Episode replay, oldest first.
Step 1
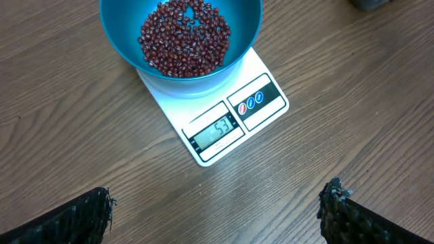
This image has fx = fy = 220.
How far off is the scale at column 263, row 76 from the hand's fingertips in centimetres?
24.0 centimetres
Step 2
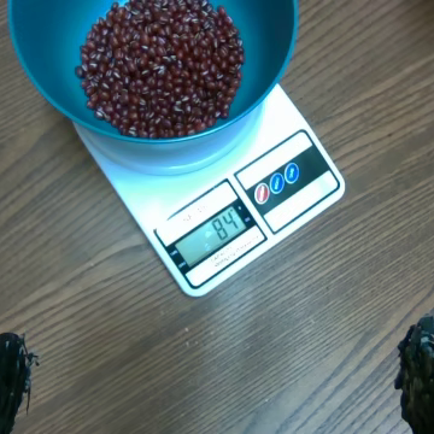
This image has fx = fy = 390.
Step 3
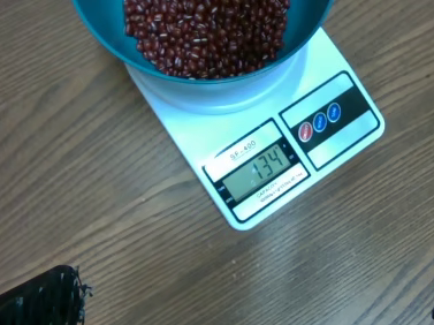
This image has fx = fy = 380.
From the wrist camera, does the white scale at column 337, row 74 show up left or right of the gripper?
right
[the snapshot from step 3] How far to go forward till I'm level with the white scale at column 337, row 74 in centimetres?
23.2 centimetres
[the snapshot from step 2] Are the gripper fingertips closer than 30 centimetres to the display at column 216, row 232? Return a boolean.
true
